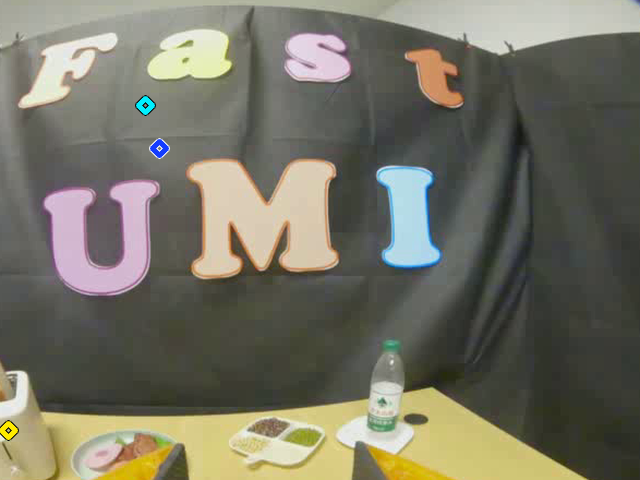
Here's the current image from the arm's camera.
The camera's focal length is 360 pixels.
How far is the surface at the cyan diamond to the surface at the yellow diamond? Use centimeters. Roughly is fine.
87
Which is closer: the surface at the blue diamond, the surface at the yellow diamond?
surface at the yellow diamond
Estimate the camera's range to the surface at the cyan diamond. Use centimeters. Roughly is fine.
79
